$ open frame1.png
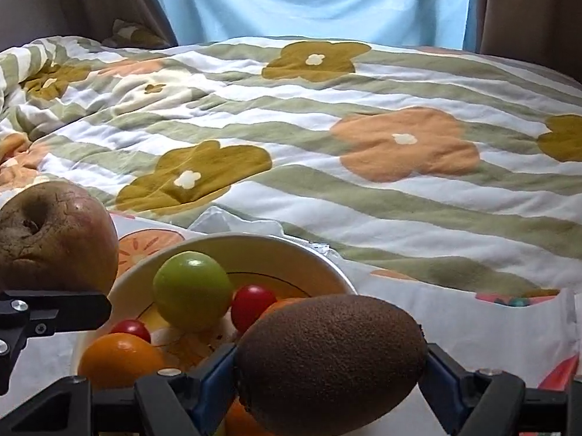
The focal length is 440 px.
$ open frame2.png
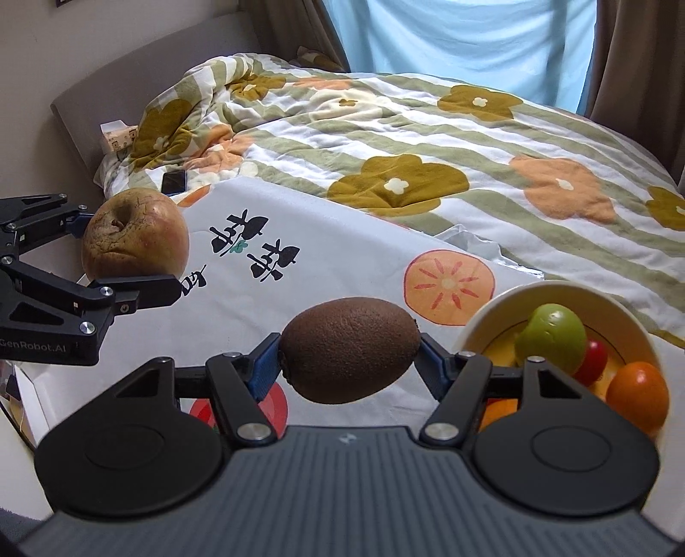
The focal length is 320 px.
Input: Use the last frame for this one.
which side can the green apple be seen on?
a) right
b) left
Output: a)
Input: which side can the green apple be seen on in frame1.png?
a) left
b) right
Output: a)
